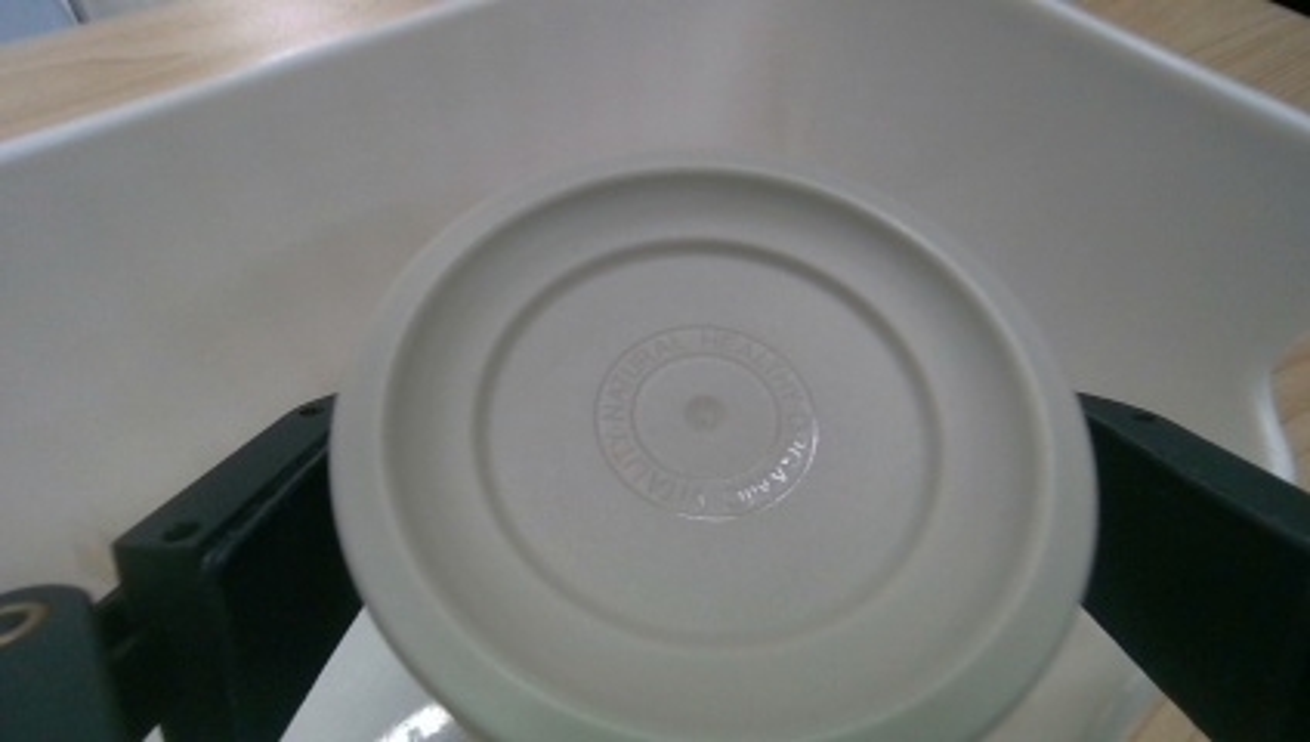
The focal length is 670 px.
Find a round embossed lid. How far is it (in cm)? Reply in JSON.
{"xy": [712, 462], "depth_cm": 7.3}
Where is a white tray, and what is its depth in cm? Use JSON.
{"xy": [220, 211], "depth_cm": 11.1}
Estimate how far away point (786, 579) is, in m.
0.065
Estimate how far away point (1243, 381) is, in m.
0.119
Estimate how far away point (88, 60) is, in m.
0.267
